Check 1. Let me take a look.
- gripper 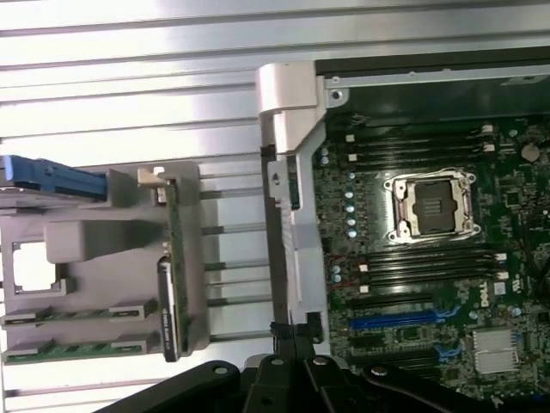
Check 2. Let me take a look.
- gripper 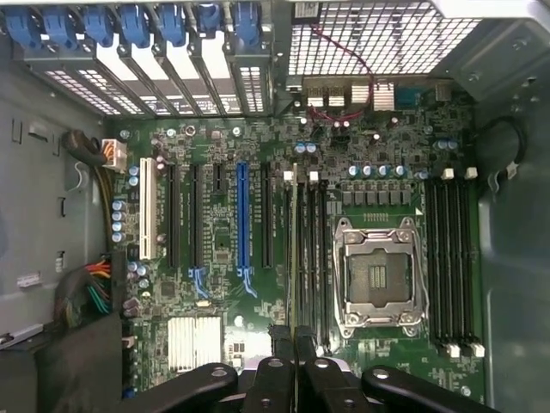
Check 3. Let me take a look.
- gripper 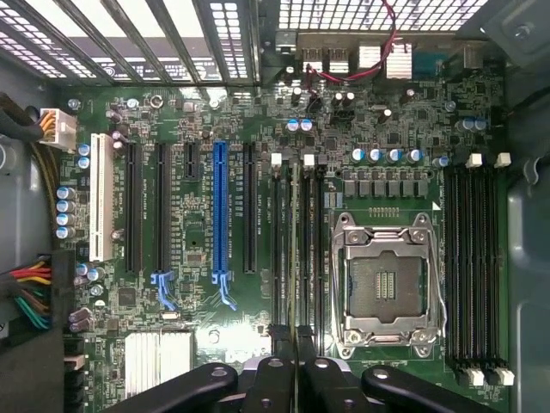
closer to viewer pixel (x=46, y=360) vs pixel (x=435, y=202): Pixel (x=46, y=360)
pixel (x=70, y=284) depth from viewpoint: 9in
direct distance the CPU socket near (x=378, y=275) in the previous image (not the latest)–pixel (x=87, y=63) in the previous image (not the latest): 10in
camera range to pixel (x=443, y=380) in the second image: 11in
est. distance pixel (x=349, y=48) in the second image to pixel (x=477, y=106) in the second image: 6in
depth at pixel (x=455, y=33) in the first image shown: 15in
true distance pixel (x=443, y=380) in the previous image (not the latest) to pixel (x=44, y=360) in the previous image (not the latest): 12in
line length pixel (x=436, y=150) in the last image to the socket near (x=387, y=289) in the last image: 4in
